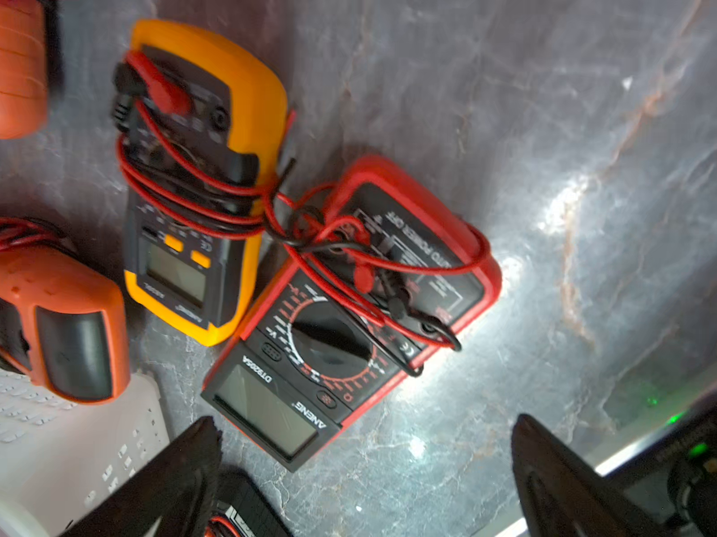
Q: Estimate how far from the lens the red multimeter near (345, 316) is. Use inches. A rough figure will do.
A: Roughly 6 inches.
Q: Is the arm lined up on the red multimeter near (345, 316), give or take 0.8 inches? (yes/no)
A: yes
